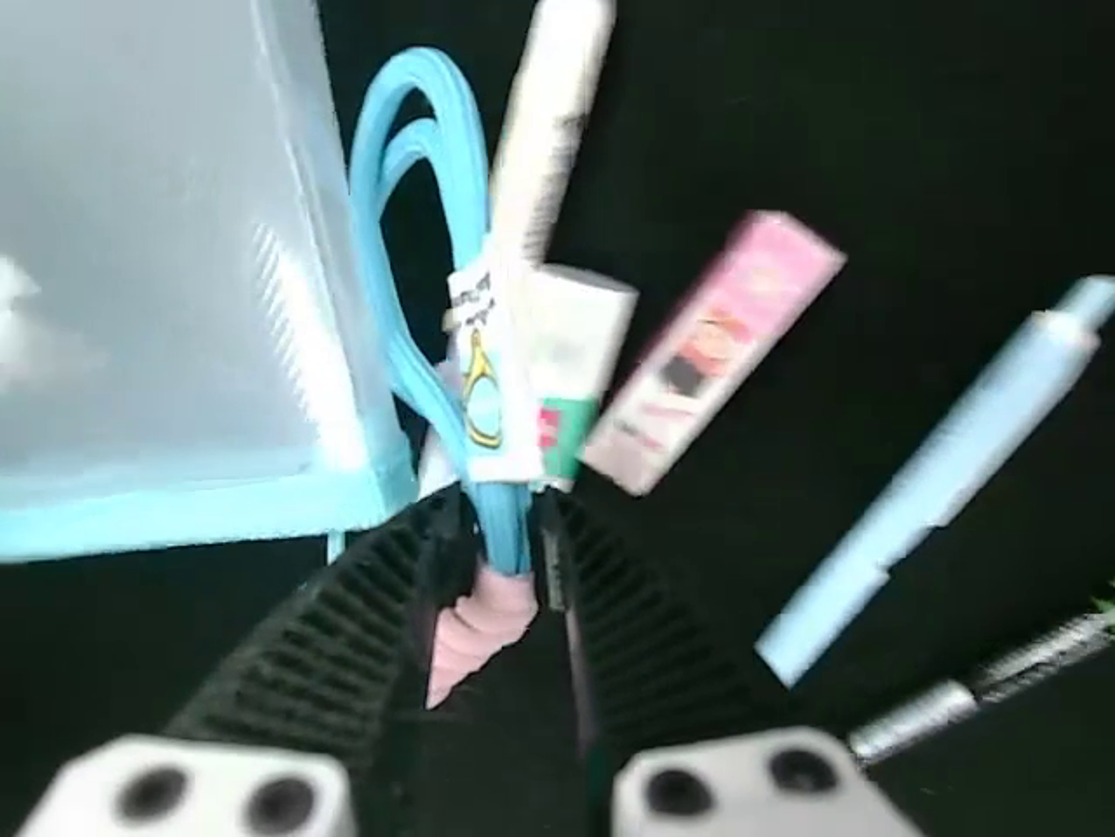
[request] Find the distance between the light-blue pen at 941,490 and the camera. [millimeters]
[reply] 174 millimeters
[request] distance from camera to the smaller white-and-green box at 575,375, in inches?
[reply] 6.2 inches
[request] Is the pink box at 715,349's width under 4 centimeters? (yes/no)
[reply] yes
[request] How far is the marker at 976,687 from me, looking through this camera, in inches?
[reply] 7.5 inches
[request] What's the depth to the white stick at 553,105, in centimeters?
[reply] 15.2 centimeters
